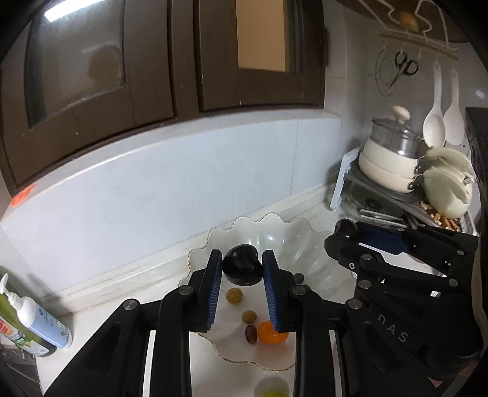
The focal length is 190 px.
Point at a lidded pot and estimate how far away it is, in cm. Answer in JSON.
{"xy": [393, 150], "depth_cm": 29.4}
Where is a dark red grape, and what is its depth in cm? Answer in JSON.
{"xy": [251, 333], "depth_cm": 22.9}
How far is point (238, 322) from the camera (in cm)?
25.7
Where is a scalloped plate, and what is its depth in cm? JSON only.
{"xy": [244, 354], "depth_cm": 18.8}
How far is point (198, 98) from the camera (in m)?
0.282
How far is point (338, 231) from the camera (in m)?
0.140
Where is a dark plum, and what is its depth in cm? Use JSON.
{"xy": [242, 270], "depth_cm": 11.5}
